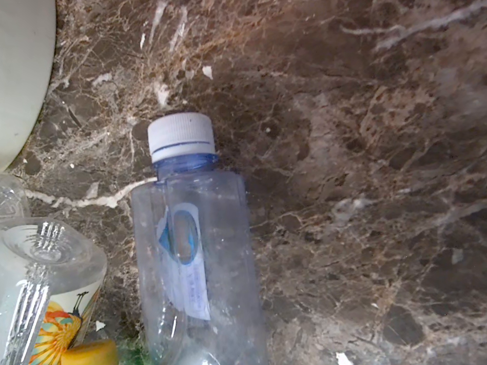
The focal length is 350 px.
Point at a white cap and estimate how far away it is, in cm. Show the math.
Position in the image: (178, 135)
Endpoints: (148, 141), (212, 130)
Apparent span = √((212 − 148)² + (141 − 130)²) = 65 px
Actual span ≈ 3.0 cm
Distance from the camera = focal length × actual span / apparent span = 350 × 3.0 / 65 = 16.2 cm
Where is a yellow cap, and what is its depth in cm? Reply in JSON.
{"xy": [90, 361], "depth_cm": 18.2}
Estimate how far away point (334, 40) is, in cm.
16.8
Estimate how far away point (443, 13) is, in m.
0.150
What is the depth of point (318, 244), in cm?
17.3
